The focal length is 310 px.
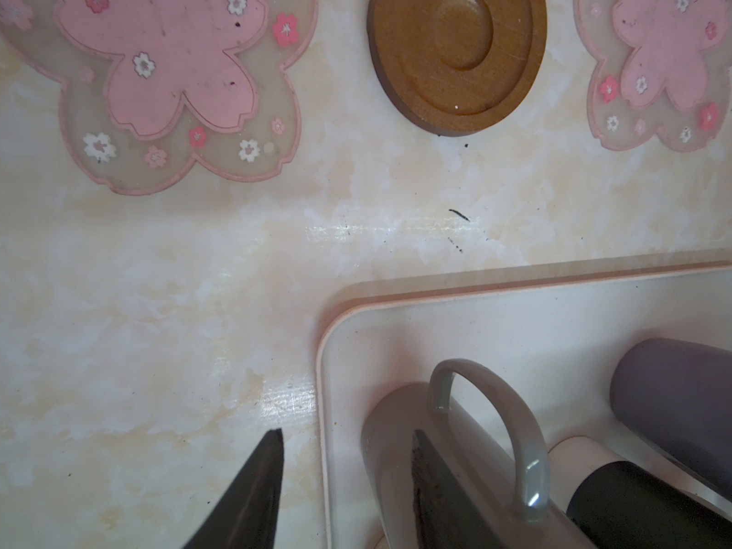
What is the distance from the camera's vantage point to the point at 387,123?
7.36 inches

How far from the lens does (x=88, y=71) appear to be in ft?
0.471

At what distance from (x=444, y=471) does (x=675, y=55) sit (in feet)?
1.034

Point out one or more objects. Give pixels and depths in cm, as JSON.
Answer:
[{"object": "grey cup", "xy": [394, 427], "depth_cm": 18.9}]

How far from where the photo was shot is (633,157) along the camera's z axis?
0.773ft

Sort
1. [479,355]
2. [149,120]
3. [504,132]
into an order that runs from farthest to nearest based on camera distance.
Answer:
[479,355], [504,132], [149,120]

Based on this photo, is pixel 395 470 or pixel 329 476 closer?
pixel 395 470

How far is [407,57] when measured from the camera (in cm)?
17.5

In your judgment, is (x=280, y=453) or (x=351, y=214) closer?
(x=280, y=453)

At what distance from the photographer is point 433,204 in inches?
7.98

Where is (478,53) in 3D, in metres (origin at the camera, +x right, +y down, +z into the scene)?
(0.067, -0.126, 0.189)

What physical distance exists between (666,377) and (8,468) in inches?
16.57

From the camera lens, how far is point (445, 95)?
0.604ft

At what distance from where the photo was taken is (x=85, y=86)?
5.69 inches

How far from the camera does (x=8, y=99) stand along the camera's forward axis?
0.138 metres

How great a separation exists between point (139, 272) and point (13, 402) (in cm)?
9.7

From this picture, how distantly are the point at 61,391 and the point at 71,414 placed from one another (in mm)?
14

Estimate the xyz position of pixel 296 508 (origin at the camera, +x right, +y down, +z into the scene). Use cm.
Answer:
(-4.9, 15.2, 21.3)
